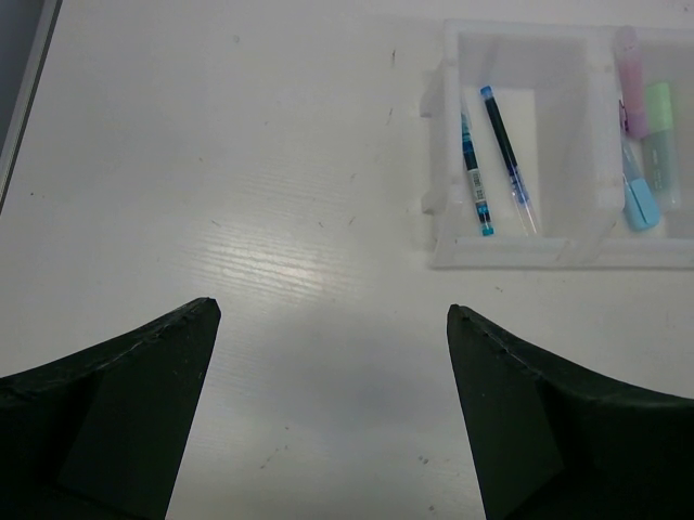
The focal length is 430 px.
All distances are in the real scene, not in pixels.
Q: Please estimate how far the point at (349, 89) lies from the point at (267, 415).
A: 11.4 in
Q: As seen in the photo, which lies farther from the camera: the point at (245, 465) or the point at (529, 444)?
A: The point at (245, 465)
Q: Along the viewing direction, how far away is the point at (369, 116)?
A: 14.9 in
Q: the depth at the point at (267, 415)?
A: 13.7 in
Q: What's the as-the-crow-flies distance from the point at (245, 465) to the point at (419, 128)?
A: 12.7 in
Q: Determine whether the point at (349, 89) is located at a distance greater than 7.5 in from the camera. Answer yes or no.
A: Yes
